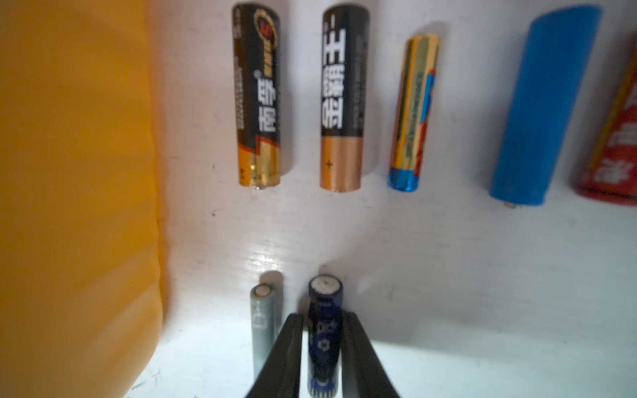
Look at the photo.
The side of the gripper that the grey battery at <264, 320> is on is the left.
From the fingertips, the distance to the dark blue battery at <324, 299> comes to 0.02 metres.
